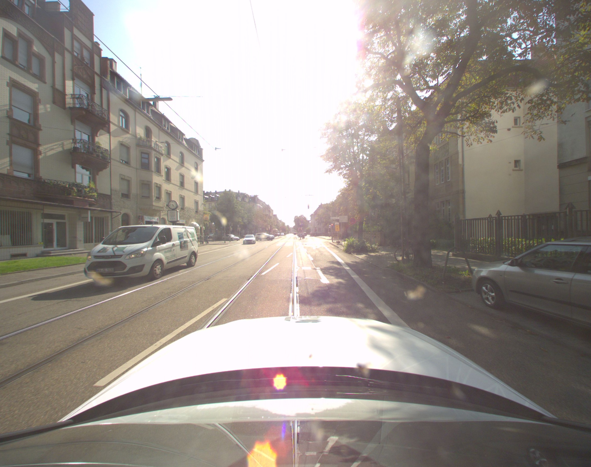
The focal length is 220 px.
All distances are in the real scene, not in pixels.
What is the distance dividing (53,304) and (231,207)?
56812 mm

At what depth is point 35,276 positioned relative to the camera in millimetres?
8814

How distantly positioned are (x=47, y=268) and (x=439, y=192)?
29232 mm

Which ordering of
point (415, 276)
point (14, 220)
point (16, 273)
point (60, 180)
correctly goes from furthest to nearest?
point (14, 220)
point (60, 180)
point (16, 273)
point (415, 276)

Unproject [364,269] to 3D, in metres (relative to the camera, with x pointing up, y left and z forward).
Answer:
(-1.60, -2.85, 9.66)

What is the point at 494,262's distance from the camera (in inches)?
188

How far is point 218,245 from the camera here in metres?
34.7

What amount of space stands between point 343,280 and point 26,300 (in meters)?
8.42

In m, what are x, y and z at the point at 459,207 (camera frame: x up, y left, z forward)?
(2.21, -14.37, 19.85)

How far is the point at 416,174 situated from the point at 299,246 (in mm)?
17702

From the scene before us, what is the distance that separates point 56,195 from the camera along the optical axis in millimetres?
15922

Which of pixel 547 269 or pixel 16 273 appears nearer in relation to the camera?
pixel 547 269

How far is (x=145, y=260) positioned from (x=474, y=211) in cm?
2432

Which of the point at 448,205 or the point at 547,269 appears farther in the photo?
the point at 448,205

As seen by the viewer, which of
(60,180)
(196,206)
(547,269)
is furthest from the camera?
(196,206)

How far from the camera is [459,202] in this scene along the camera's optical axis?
19.8 m

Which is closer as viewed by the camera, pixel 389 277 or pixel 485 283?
pixel 485 283

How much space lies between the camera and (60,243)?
1731 cm

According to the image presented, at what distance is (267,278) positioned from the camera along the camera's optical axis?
749 centimetres

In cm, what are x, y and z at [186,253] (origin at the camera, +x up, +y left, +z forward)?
(-97, 517, 1013)

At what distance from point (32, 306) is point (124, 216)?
2183 cm

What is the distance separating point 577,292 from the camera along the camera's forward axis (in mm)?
3183

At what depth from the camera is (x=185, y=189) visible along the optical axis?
115ft
